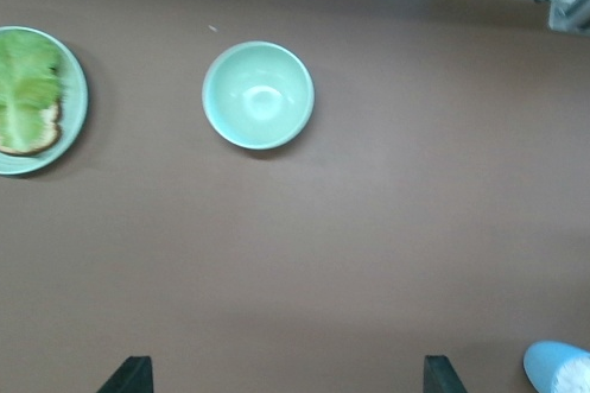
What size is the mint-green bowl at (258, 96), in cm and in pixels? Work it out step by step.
Real size ≈ 14.1 cm
Opposite edges: (202, 95), (313, 95)
Apparent size = 313 - 202 = 111 px
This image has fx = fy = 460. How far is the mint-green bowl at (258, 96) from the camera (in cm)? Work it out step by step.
Distance = focal length × real size / apparent size = 460 × 14.1 / 111 = 58.4 cm
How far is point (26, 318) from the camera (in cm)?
61.4
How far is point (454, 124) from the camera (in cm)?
61.6
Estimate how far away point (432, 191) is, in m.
0.61
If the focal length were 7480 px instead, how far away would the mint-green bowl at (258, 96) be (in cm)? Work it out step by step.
Distance = focal length × real size / apparent size = 7480 × 14.1 / 111 = 950.2 cm
